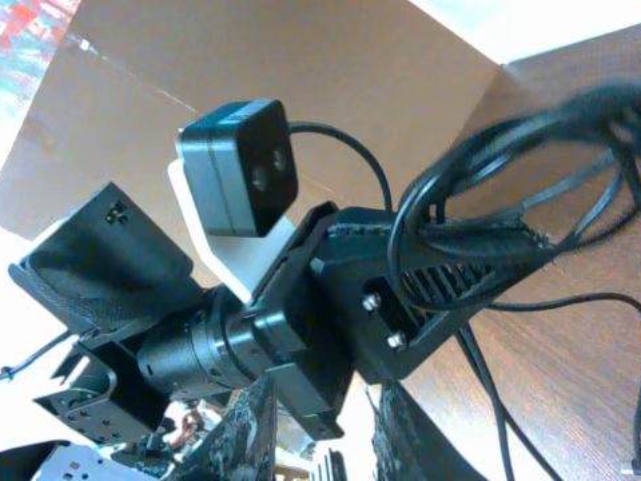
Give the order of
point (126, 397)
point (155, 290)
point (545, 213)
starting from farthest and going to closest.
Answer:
point (545, 213)
point (126, 397)
point (155, 290)

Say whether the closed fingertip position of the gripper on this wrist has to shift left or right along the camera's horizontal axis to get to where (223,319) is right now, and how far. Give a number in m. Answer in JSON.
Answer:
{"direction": "left", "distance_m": 0.046}

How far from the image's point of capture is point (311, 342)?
0.522 feet

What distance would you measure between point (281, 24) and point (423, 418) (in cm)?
89.1

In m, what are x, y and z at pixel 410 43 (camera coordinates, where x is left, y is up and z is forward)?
(-0.180, 0.393, 0.858)

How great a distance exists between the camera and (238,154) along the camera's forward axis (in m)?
0.144

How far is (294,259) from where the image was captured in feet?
0.597

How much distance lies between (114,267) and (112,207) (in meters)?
0.028

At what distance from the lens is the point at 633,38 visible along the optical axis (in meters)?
0.533

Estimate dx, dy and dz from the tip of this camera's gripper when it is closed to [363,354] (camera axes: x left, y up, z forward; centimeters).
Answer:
(-1.6, -1.3, 8.6)

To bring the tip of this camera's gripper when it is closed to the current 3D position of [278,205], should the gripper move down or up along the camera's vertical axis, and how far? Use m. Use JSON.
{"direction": "up", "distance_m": 0.049}

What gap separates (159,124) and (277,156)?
786 millimetres

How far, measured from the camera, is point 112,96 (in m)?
0.852

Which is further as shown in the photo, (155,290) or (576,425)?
(576,425)

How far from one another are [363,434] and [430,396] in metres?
0.157

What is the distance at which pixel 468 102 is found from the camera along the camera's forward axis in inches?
35.00

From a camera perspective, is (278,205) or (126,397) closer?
(278,205)

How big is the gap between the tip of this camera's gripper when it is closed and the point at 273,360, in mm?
66

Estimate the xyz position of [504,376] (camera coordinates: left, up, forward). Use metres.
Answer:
(-0.193, -0.142, 0.448)

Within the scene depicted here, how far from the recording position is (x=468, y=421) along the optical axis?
46.2cm

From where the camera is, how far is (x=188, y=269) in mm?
229

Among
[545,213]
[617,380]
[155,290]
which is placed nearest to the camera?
[155,290]

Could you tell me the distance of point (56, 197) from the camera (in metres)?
0.880

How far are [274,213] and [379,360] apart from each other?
74 mm

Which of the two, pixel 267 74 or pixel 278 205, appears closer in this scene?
pixel 278 205

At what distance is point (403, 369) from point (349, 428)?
1.876ft

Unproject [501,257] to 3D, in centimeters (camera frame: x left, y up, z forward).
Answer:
(-6.5, -0.6, 15.4)
